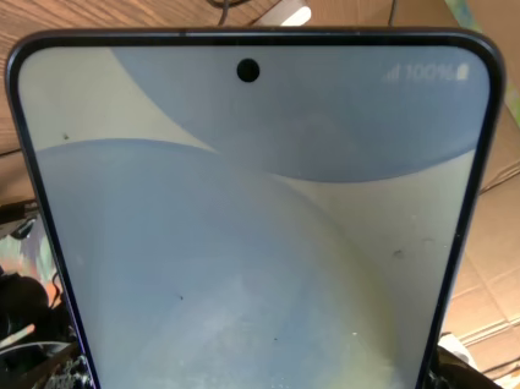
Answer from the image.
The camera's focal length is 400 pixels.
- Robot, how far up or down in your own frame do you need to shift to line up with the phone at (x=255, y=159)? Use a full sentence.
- Seen from the wrist camera, the phone sits off the gripper axis vertically, at 0.053 meters up.
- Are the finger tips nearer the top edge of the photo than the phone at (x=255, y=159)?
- No.
